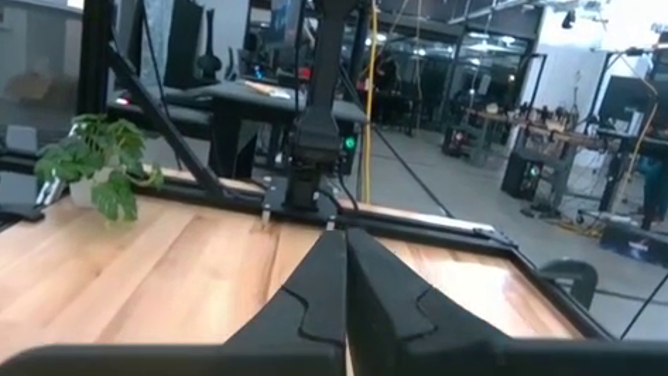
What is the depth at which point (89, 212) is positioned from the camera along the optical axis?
635mm

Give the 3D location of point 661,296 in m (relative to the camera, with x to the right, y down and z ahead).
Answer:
(2.270, 0.748, 3.364)

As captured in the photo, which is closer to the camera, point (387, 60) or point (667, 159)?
point (667, 159)

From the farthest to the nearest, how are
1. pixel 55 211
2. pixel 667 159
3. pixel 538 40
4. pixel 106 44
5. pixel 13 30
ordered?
pixel 538 40
pixel 667 159
pixel 13 30
pixel 106 44
pixel 55 211

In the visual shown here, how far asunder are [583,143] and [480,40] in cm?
201.3

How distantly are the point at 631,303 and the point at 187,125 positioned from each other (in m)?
3.163

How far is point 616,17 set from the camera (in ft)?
18.286

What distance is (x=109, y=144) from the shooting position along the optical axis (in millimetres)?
625

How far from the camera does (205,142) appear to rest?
1.243m

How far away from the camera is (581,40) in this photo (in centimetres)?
578.9

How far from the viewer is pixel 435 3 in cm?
606.0

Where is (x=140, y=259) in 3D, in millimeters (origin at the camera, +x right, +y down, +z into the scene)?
(-233, 86, 536)

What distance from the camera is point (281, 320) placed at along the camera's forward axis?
6.4cm

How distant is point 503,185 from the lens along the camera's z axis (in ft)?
18.921

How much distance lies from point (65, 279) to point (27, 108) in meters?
1.075

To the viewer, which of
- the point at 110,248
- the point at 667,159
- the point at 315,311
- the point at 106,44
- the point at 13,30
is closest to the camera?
the point at 315,311

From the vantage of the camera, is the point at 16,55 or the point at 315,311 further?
the point at 16,55

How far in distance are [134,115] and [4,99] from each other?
42.1 centimetres

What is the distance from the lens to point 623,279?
139.42 inches

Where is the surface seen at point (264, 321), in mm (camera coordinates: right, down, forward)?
(-10, 18, 63)

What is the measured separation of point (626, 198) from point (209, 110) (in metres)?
5.045

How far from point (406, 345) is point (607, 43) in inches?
265.11

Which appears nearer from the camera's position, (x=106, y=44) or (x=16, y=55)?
(x=106, y=44)
